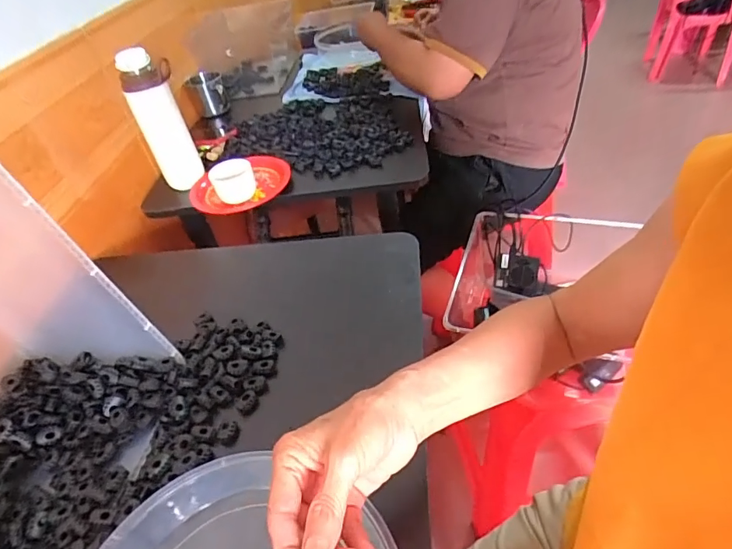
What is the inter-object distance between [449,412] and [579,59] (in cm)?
88.7

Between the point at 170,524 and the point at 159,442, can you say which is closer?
the point at 170,524

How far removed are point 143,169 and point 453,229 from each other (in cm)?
66.5

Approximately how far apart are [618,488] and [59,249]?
1.506ft

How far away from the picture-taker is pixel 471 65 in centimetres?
85.6

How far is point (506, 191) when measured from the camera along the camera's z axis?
1030 mm

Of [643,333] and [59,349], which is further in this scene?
[59,349]

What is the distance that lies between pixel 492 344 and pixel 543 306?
2.87 inches

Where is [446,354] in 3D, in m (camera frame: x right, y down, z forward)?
(0.063, 0.062, 0.356)

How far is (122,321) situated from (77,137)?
45.6 cm

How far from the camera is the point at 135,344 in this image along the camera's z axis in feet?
1.551

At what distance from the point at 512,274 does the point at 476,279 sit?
0.117 meters

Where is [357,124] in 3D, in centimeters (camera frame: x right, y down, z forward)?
(-1.7, -29.1, 89.5)

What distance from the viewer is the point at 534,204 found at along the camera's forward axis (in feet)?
3.446

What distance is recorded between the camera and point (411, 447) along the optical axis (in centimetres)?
30.8

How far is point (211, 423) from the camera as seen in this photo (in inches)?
18.18

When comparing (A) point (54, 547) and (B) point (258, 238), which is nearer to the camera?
(A) point (54, 547)

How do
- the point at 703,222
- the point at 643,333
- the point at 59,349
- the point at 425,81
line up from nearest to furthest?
the point at 703,222
the point at 643,333
the point at 59,349
the point at 425,81

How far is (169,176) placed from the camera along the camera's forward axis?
820mm

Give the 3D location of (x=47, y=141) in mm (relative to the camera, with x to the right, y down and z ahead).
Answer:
(-483, -202, 699)

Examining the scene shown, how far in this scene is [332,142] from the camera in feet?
2.718

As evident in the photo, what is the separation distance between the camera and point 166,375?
1.572 feet

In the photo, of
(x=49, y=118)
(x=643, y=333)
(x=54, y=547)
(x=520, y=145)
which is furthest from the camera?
(x=520, y=145)
